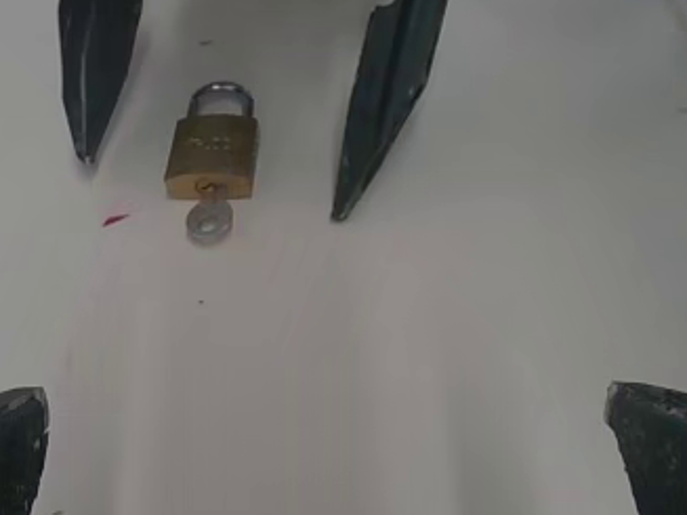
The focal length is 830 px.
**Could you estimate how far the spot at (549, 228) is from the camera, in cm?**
about 21.1 cm

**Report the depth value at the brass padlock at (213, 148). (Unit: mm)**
about 219 mm

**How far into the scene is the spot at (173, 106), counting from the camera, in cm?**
about 24.0 cm

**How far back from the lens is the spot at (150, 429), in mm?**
about 177 mm

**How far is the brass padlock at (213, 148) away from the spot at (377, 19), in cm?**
about 5.2 cm

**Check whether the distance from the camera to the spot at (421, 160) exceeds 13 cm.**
yes

